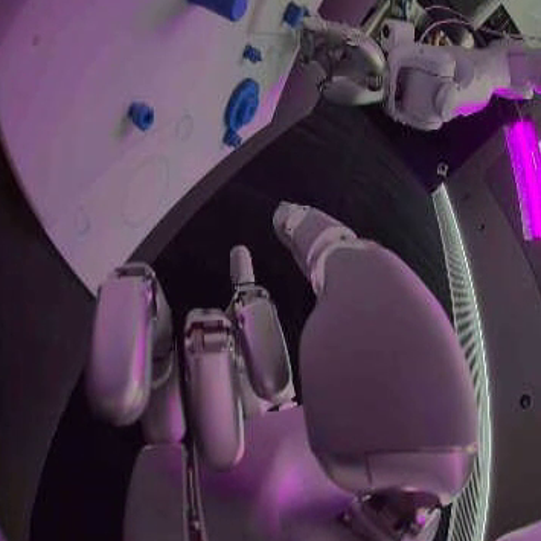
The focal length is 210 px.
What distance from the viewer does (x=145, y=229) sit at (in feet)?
0.737

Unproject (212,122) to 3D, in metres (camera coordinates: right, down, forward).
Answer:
(-0.074, -0.146, 0.228)

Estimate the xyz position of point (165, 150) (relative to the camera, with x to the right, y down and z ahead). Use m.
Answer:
(-0.108, -0.097, 0.183)

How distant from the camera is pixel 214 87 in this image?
187mm

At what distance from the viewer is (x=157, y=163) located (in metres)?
0.185

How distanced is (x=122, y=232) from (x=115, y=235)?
0.011m

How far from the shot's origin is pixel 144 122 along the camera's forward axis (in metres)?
0.111

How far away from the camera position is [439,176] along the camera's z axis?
2.337m

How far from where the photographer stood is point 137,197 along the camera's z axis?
0.600 feet

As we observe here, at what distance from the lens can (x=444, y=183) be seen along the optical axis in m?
2.354

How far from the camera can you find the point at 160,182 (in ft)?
0.678

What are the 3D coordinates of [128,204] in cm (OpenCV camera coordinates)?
(-14.1, -5.3, 17.6)

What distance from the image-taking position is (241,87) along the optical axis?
8.71 inches
